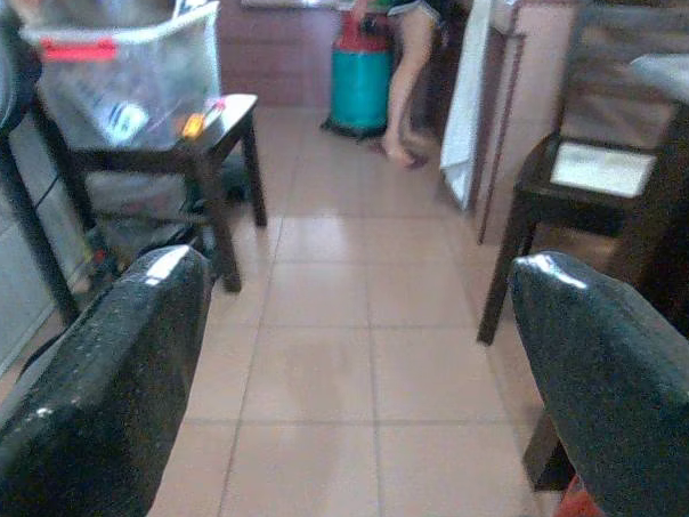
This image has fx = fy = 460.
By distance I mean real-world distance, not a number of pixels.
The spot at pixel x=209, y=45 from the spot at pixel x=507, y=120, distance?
approx 80.1cm
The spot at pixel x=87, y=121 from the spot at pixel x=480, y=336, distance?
approx 101.4cm
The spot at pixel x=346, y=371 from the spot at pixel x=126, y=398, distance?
approx 103.2cm
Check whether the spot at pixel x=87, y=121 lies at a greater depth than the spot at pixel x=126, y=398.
Yep.
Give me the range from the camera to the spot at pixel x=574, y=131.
Looks like 114.1cm.
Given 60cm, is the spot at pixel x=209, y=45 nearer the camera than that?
Nope.
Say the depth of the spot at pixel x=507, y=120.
Close to 122.5cm.
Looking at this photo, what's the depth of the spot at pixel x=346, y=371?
About 106.7cm from the camera.
